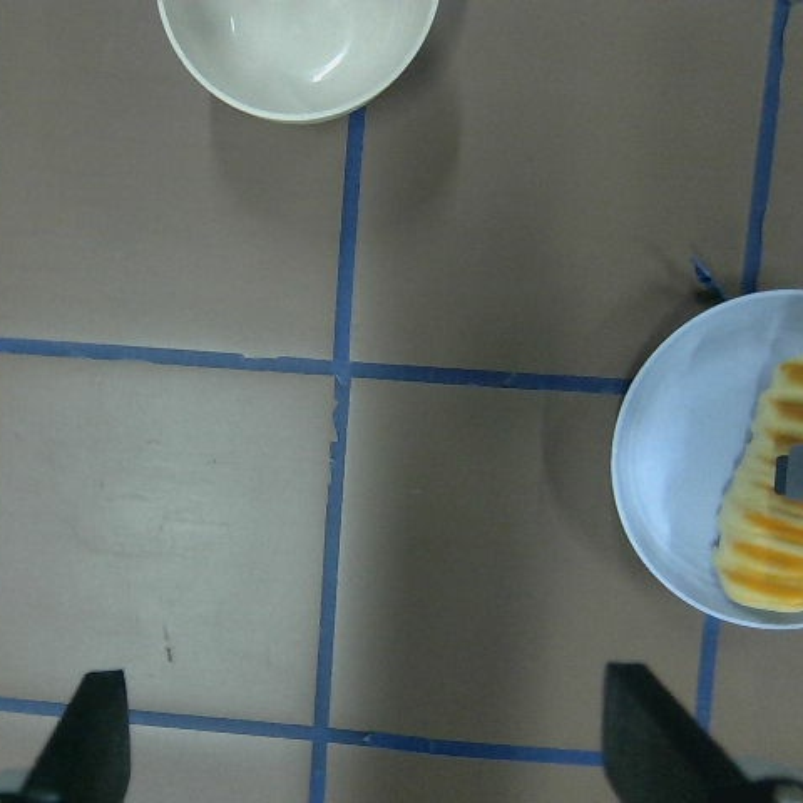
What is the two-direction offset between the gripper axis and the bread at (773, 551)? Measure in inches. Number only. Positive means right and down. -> (9.9, 2.2)
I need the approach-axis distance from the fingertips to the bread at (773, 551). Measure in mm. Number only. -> 274
